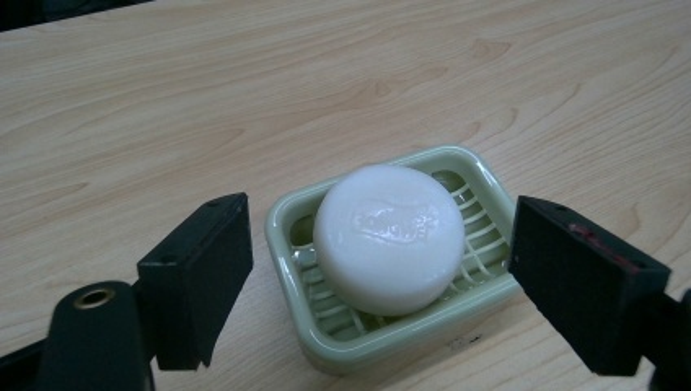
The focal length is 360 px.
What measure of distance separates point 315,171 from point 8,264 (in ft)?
0.558

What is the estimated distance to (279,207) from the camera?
17.1 cm

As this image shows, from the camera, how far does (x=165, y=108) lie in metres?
0.244

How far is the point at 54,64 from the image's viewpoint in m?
0.260

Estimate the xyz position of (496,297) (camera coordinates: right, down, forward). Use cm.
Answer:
(6.7, 4.5, 15.6)

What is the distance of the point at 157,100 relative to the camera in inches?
9.71

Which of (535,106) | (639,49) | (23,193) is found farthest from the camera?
(639,49)

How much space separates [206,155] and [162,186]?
0.105 feet

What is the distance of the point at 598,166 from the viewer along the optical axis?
23.3 centimetres

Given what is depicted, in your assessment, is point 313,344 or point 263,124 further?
point 263,124

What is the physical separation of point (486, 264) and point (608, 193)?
0.112 m

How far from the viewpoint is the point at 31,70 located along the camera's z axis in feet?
0.837

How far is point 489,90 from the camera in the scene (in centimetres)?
26.5

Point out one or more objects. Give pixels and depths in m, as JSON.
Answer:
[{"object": "white soap bar", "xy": [390, 238], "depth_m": 0.144}]

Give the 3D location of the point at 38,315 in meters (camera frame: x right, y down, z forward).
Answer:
(-0.151, 0.059, 0.173)

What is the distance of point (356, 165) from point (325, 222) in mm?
85

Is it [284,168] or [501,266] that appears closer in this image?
[501,266]

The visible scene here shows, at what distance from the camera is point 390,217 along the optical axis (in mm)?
149
